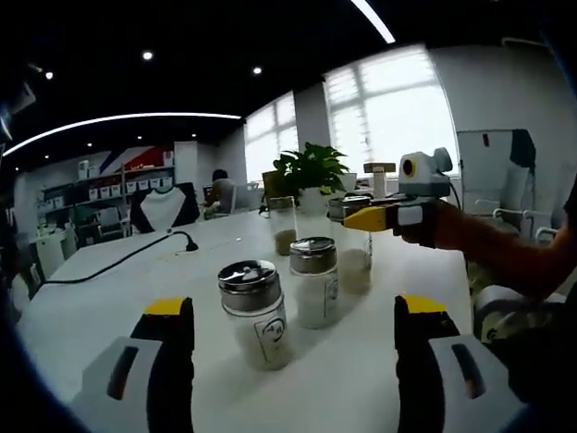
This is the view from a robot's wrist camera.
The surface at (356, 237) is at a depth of 22 cm.
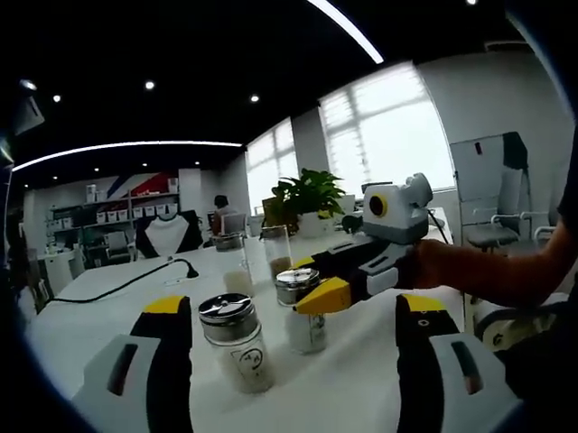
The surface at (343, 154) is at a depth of 258 cm.
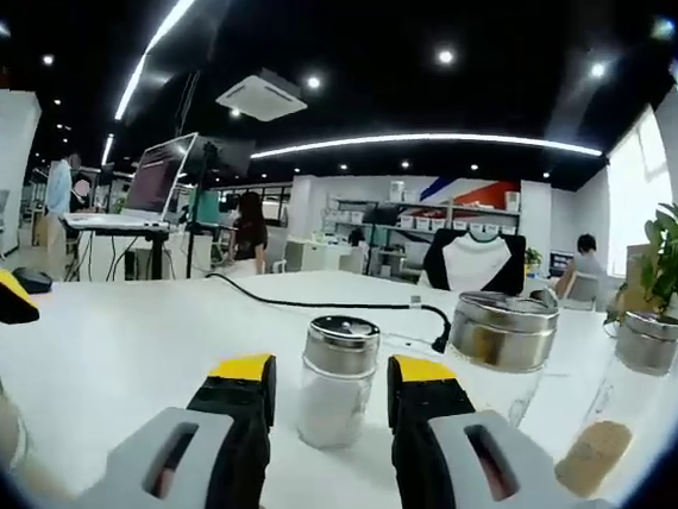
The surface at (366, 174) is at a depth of 558 cm.
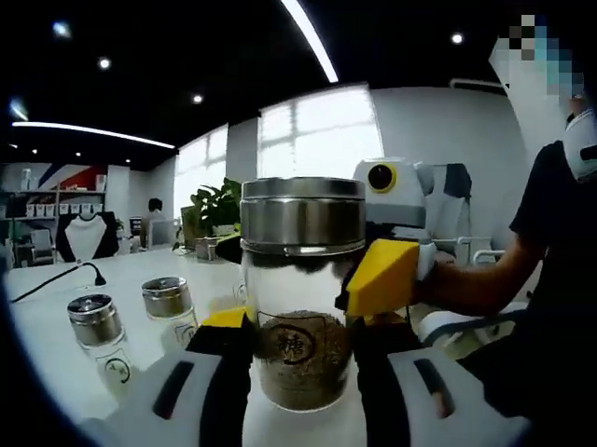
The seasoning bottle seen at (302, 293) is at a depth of 7 cm.
